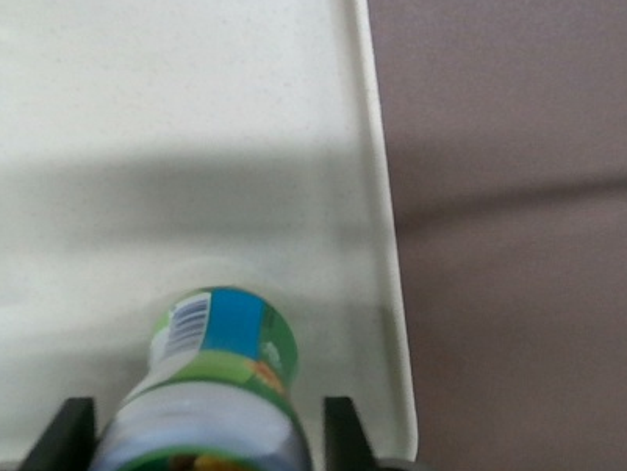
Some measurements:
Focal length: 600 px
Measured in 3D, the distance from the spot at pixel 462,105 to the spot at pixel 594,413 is 11.7 cm.
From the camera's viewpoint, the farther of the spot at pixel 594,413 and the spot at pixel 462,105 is the spot at pixel 594,413.
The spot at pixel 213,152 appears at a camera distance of 19.2 cm.
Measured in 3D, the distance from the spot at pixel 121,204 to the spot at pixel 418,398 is 12.3 cm.
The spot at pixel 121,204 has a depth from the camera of 19.7 cm.
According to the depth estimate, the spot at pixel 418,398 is 21.9 cm from the camera.
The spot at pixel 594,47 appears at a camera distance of 18.5 cm.
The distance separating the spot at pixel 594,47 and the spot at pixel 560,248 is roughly 6.2 cm.
